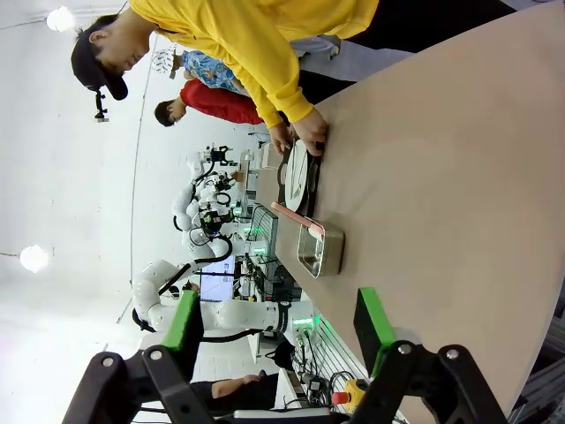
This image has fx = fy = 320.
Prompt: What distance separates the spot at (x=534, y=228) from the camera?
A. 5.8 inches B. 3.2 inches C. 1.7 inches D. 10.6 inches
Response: D

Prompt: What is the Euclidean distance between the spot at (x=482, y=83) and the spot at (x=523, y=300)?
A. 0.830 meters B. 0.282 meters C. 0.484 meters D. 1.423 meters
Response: B

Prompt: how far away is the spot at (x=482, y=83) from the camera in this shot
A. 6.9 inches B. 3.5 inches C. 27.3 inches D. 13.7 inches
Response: D

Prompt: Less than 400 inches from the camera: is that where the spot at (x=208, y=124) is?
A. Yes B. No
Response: A

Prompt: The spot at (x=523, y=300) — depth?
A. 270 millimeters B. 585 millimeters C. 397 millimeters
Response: A

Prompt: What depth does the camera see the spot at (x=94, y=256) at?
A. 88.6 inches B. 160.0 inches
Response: B

